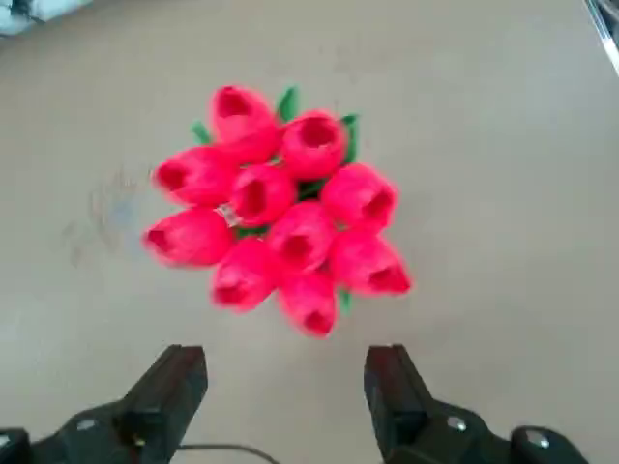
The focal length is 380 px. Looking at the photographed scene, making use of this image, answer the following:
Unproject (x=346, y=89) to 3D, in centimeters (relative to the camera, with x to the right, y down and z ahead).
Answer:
(4.7, -20.0, 50.9)

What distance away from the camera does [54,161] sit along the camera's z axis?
51.7cm

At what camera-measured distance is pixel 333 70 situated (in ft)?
1.674

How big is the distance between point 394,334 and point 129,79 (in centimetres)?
50.5

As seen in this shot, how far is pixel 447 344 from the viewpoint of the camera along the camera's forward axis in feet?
1.617

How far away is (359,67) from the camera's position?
0.510 m

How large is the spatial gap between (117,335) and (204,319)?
12.2 centimetres

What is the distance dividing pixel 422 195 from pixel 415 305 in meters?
0.147

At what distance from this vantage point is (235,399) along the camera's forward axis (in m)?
0.499

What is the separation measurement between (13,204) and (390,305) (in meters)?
0.538

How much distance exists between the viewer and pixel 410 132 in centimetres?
50.4

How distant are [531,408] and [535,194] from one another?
0.281 metres

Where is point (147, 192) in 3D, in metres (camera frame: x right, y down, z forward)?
(-0.226, -0.059, 0.511)

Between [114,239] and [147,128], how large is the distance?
0.525 feet

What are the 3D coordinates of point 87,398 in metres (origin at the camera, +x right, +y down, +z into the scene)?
(-0.306, 0.222, 0.505)

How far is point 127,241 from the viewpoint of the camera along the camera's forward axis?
51.0 centimetres

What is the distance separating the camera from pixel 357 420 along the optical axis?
49.3cm

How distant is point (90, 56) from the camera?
20.49 inches
